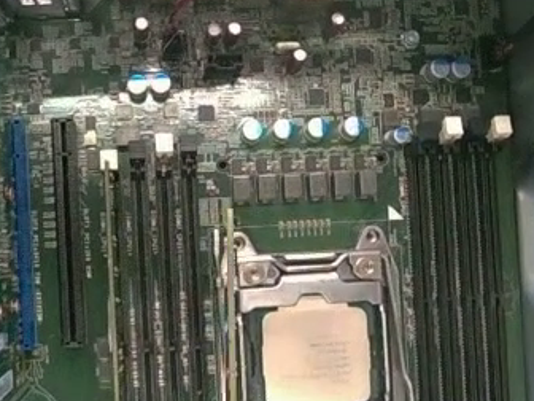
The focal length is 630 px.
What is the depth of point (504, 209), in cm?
26.4
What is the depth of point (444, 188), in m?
0.260
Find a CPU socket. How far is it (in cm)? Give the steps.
Position in the image: (320, 323)
Edges: (242, 357), (402, 349)
Apparent size = √((402 - 242)² + (357 - 349)²) = 160 px
Physical size ≈ 6.6 cm
Depth = focal length × physical size / apparent size = 630 × 6.6 / 160 = 26.0 cm
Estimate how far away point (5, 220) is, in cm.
22.5
